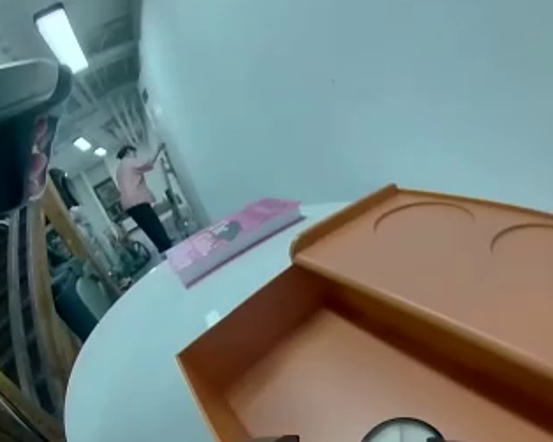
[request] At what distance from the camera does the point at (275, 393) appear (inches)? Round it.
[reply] 7 inches
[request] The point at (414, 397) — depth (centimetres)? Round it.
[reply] 12 centimetres
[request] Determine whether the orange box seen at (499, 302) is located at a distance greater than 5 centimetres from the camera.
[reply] yes
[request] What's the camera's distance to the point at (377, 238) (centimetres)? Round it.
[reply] 20 centimetres
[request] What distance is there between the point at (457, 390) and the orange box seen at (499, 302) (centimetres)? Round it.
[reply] 6 centimetres
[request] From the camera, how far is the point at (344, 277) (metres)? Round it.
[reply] 0.17 metres
